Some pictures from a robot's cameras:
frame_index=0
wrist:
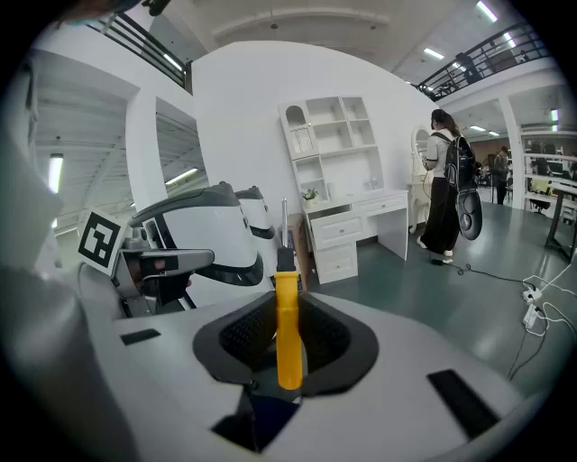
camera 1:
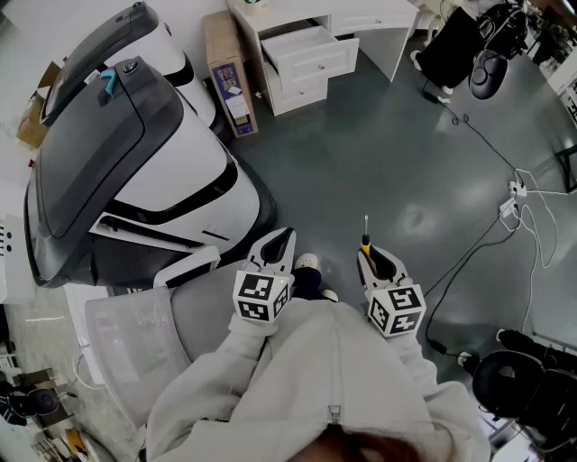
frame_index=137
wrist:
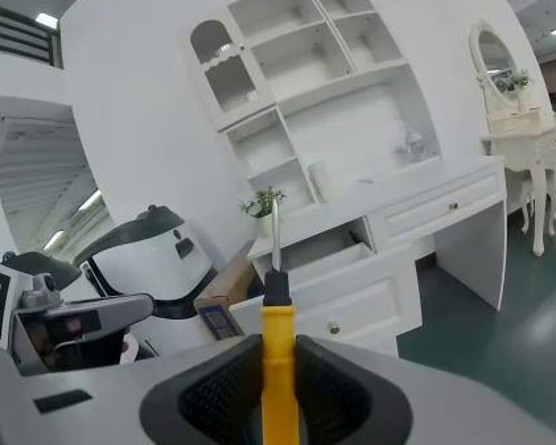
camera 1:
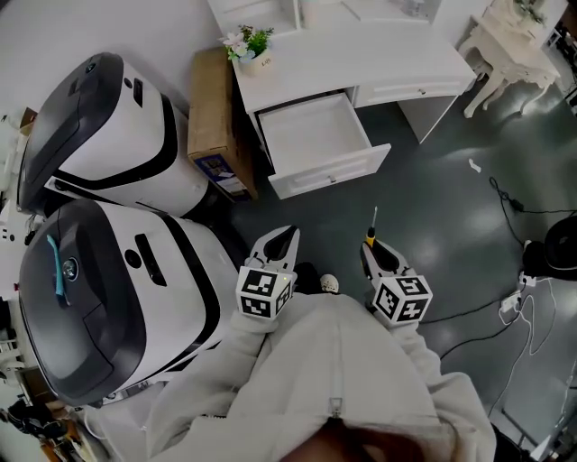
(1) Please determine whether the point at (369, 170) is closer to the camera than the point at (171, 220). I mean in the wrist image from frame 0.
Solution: no
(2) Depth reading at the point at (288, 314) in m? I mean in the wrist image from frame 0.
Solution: approx. 0.10m
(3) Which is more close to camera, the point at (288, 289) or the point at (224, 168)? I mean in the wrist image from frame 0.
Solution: the point at (288, 289)
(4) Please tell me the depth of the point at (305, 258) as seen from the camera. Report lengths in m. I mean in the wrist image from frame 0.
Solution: approx. 1.40m
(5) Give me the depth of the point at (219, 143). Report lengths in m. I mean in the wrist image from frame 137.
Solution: approx. 1.13m
